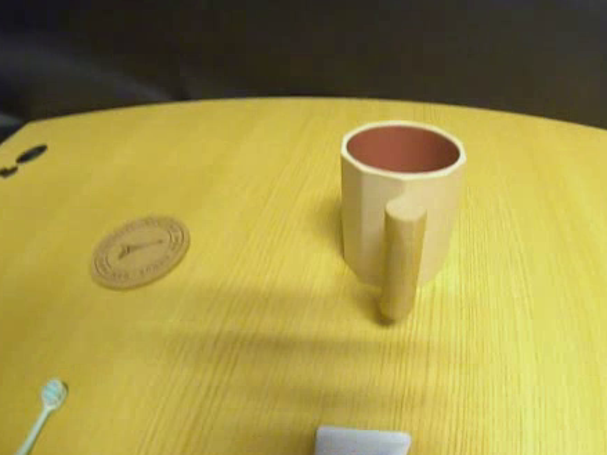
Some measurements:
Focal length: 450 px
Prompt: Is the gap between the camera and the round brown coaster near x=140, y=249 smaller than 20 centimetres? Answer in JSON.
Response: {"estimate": false}

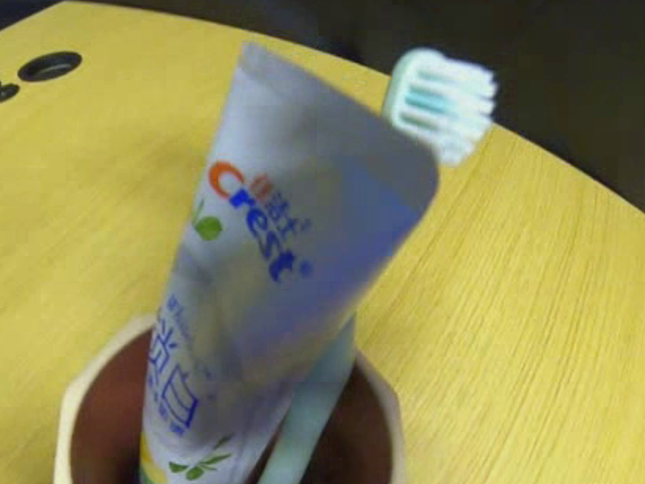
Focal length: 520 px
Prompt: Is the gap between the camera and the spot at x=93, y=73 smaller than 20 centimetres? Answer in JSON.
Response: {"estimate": false}

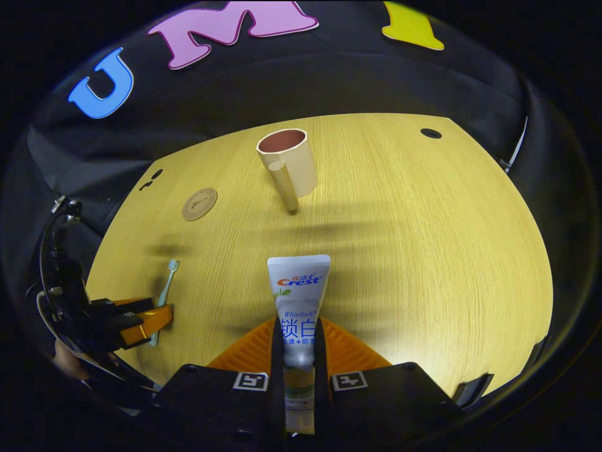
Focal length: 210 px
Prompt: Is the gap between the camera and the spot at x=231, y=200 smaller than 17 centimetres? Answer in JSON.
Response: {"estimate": false}

